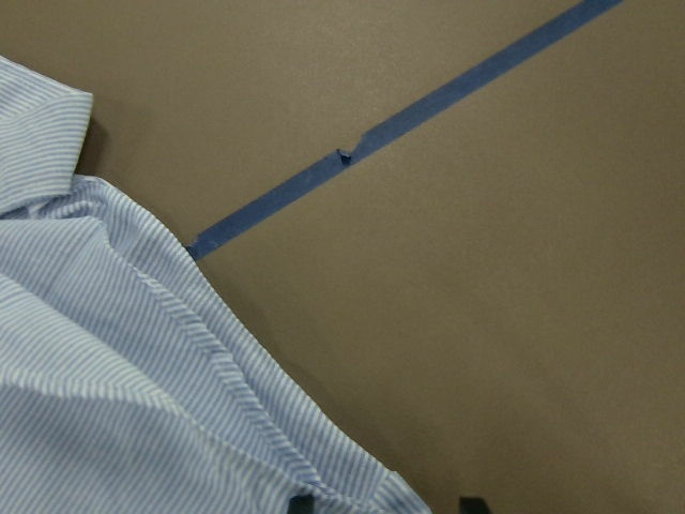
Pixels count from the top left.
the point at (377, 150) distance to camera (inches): 8
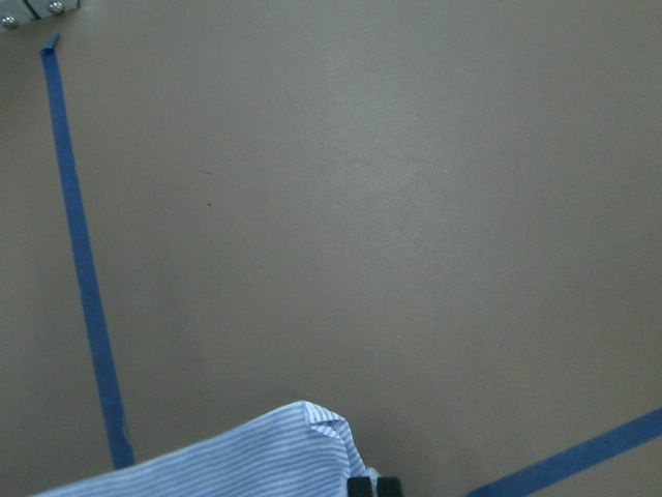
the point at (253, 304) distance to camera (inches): 10
